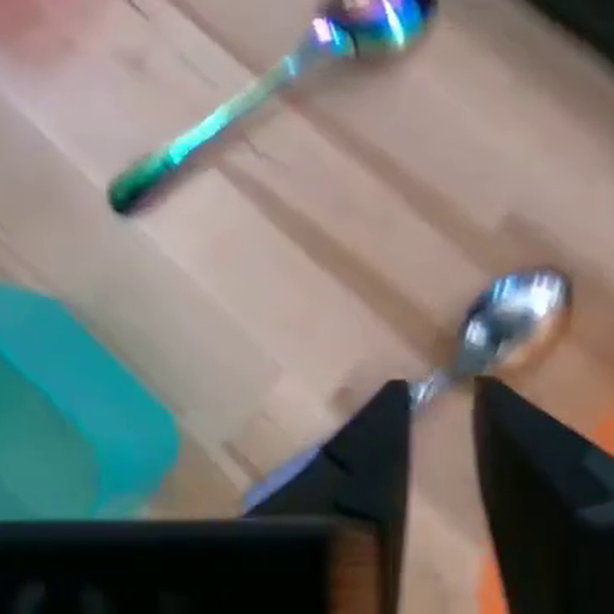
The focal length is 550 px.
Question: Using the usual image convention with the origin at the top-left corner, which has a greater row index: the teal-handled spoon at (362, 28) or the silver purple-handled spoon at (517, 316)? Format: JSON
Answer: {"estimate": "the silver purple-handled spoon"}

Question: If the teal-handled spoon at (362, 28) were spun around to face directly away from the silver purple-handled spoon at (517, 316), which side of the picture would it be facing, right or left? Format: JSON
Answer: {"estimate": "left"}

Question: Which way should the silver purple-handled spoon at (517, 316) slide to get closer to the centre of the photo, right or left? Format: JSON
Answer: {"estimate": "left"}

